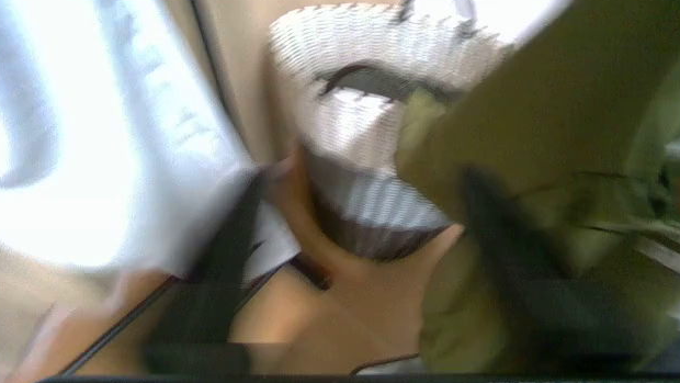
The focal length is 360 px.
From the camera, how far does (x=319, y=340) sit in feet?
2.533

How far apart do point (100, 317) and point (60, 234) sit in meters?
0.526

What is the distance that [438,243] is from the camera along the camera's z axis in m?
0.930

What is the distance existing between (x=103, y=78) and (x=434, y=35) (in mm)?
659

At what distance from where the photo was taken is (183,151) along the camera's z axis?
369 millimetres

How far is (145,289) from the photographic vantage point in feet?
2.726

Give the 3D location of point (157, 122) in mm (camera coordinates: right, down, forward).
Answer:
(-170, -65, 330)

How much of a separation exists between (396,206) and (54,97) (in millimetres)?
543

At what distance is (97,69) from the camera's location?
27.1 cm

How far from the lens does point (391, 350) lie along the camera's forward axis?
764 mm

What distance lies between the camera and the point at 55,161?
1.091ft

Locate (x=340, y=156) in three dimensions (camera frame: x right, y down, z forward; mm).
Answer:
(1, -65, 650)

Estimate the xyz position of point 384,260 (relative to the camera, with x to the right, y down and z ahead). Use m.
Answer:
(0.109, 0.170, 0.889)

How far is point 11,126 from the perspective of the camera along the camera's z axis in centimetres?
30.2

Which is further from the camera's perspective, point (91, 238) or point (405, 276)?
point (405, 276)

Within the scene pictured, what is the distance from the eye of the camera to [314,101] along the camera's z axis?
0.593 metres

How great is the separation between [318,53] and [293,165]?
34.8 cm

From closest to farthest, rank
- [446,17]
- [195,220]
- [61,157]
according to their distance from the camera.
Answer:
[61,157] < [195,220] < [446,17]

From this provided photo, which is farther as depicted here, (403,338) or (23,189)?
(403,338)

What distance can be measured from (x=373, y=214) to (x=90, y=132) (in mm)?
518

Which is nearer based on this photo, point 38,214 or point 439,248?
point 38,214

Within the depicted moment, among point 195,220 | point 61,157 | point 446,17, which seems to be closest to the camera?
point 61,157

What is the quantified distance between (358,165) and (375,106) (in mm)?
122
